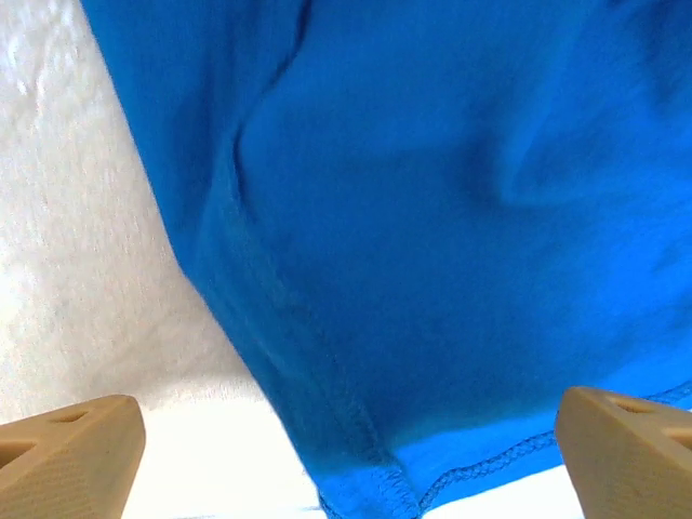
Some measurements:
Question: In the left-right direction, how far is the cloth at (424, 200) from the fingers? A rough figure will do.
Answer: 2 cm to the right.

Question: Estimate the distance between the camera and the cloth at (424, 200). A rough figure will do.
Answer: About 10 cm from the camera.

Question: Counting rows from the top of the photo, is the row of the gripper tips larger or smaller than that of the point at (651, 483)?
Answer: The row number is smaller for the gripper tips.

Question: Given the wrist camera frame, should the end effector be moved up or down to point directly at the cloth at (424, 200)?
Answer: Up, in the camera frame.

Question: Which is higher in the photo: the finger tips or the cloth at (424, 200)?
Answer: The cloth at (424, 200) is higher in the photo.

